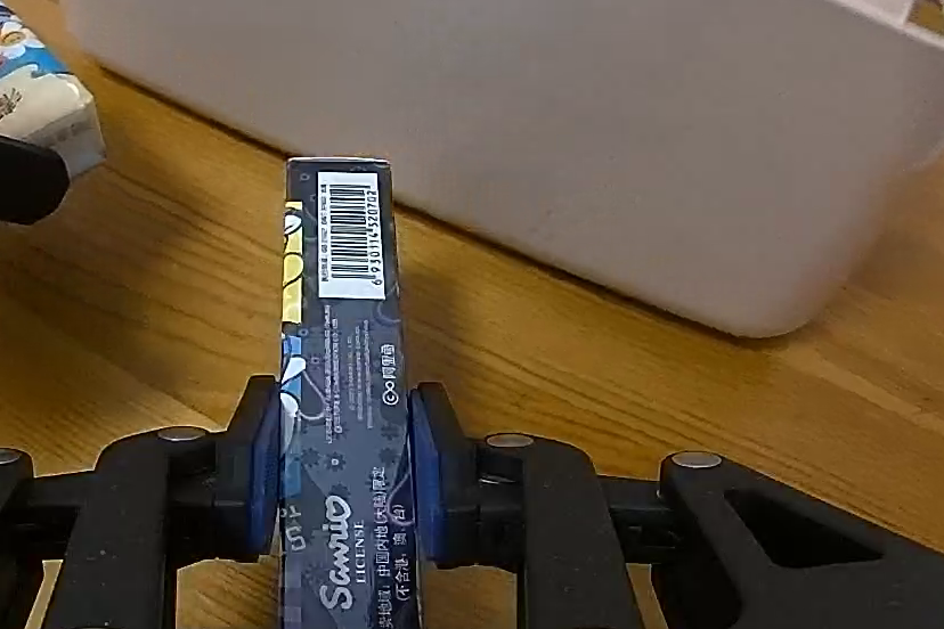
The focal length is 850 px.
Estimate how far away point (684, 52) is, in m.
0.168
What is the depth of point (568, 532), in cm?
7.6
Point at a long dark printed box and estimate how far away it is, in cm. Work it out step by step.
Pixel: (346, 472)
Opposite edges: (281, 399), (406, 397)
Size in pixels = √((406 - 281)² + (399 - 397)²) = 125 px
Actual size ≈ 2.0 cm
Distance = focal length · actual size / size in pixels = 850 · 2.0 / 125 = 13.6 cm
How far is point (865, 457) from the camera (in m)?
0.208
